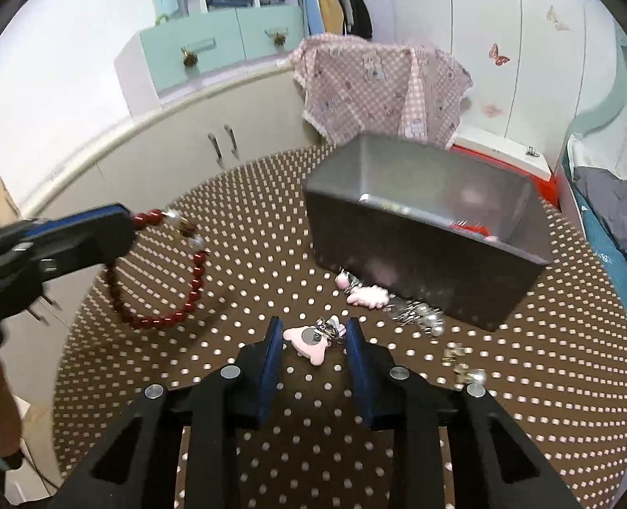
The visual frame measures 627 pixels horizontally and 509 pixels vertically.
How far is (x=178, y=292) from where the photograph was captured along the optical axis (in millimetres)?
183

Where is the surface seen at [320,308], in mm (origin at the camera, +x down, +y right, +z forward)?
(35, 5, 163)

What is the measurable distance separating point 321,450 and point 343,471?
17 millimetres

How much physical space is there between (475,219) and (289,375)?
18.5 cm

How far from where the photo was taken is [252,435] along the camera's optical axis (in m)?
0.111

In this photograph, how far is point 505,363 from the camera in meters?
0.115

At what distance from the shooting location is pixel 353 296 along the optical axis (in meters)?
0.158

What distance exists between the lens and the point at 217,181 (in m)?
0.297

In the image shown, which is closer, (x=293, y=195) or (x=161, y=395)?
(x=161, y=395)

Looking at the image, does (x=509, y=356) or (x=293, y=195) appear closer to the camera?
(x=509, y=356)

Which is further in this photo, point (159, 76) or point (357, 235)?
point (159, 76)

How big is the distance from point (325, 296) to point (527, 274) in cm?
12.4

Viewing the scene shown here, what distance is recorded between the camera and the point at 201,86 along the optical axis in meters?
0.668

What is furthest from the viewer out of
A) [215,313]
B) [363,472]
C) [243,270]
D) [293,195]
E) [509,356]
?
[293,195]

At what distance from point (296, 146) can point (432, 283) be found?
102.1 cm

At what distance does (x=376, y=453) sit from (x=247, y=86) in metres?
0.936

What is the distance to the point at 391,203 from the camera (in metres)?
0.219

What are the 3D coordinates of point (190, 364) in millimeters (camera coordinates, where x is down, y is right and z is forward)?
(71, -79, 141)

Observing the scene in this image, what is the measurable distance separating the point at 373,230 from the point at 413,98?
31.34 inches

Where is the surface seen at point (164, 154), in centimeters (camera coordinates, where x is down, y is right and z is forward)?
(-28.1, -41.6, 59.5)

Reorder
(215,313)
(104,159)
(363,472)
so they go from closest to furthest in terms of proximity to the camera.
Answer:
(363,472)
(215,313)
(104,159)

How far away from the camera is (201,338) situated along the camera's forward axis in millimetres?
155

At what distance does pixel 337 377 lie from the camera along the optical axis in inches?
5.17
